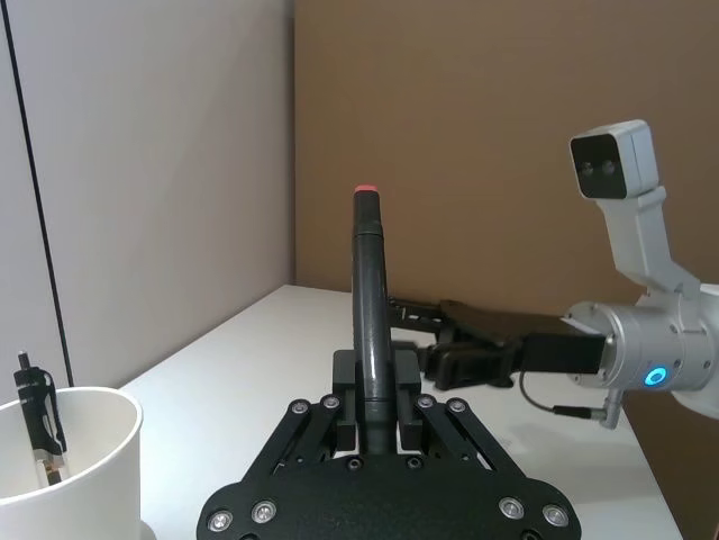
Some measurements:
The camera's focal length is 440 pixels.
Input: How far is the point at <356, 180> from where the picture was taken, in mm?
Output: I'd say 775 millimetres.
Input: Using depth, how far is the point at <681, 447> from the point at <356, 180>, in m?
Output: 0.696 metres or so.
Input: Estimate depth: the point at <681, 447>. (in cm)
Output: Roughly 71.6 centimetres from the viewpoint.
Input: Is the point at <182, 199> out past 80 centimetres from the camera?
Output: No
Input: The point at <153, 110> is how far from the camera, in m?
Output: 0.475 metres from the camera.
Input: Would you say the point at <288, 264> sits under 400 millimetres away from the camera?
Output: No
